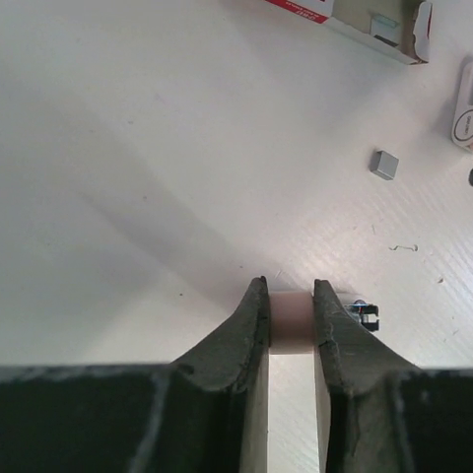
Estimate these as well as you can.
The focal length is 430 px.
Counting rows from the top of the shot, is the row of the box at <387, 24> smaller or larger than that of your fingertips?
smaller
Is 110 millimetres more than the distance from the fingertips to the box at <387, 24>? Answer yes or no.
no
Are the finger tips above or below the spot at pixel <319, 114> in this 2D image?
below
